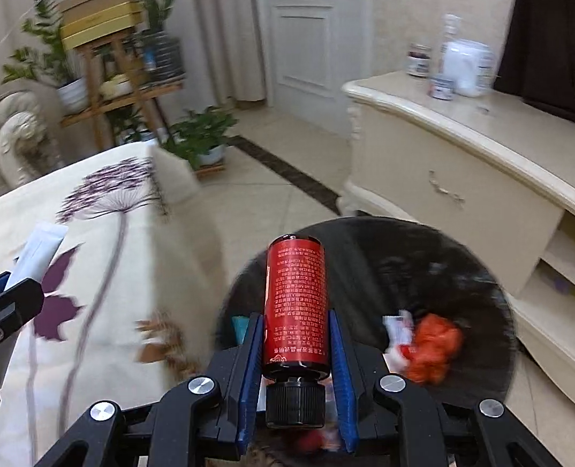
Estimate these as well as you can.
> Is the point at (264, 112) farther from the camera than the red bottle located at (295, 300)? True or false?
true
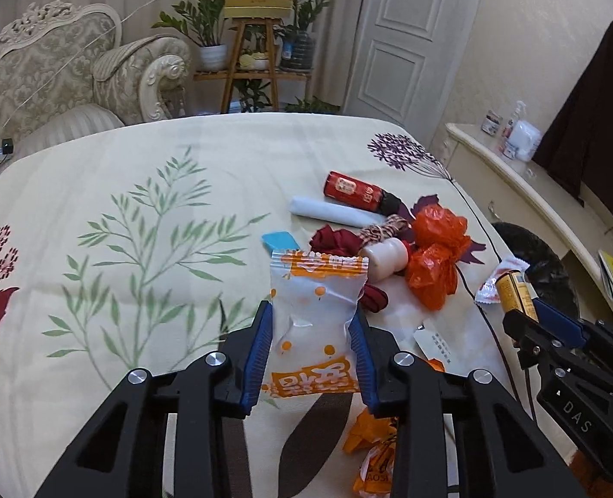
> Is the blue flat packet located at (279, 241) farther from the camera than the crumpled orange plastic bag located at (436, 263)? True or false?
true
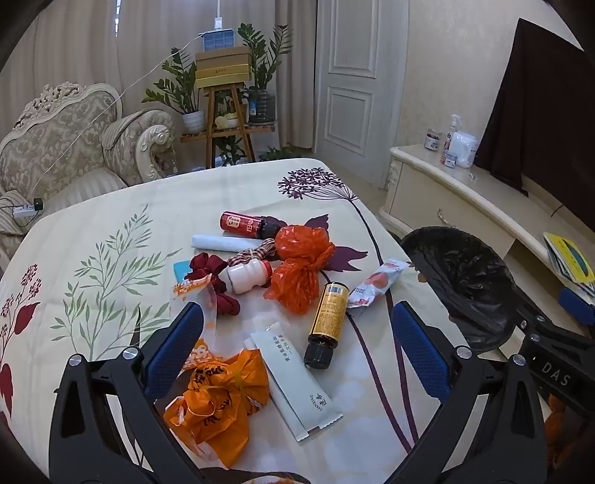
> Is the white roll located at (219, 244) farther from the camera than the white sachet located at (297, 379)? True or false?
true
